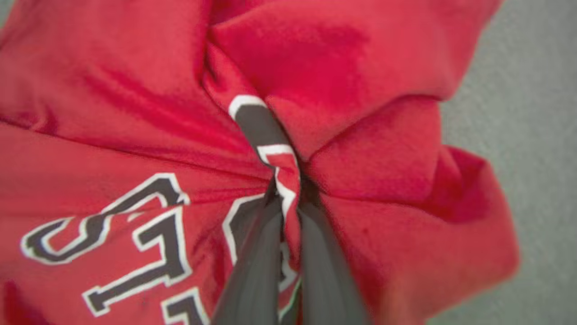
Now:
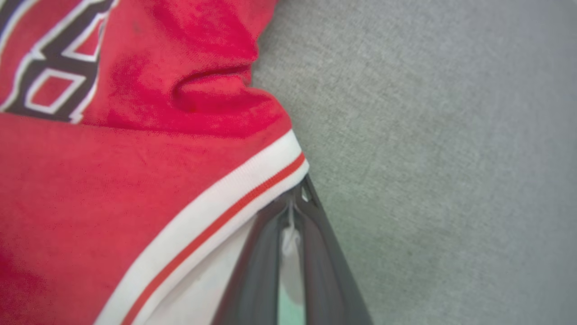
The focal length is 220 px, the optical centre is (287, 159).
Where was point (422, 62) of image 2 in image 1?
out of view
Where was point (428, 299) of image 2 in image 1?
out of view
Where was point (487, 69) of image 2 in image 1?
out of view
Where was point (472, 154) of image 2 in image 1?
out of view
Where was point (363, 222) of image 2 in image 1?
out of view
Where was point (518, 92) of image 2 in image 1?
out of view
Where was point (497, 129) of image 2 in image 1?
out of view
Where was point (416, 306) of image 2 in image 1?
out of view
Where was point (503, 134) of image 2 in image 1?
out of view
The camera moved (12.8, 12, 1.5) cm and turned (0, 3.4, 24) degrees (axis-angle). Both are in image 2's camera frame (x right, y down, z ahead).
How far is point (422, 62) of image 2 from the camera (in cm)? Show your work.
Match in image 1: out of view, so can't triangulate
Depth by eye: about 11.7 cm
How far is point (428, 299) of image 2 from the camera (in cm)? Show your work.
Match in image 1: out of view, so can't triangulate
Depth by eye: about 12.1 cm
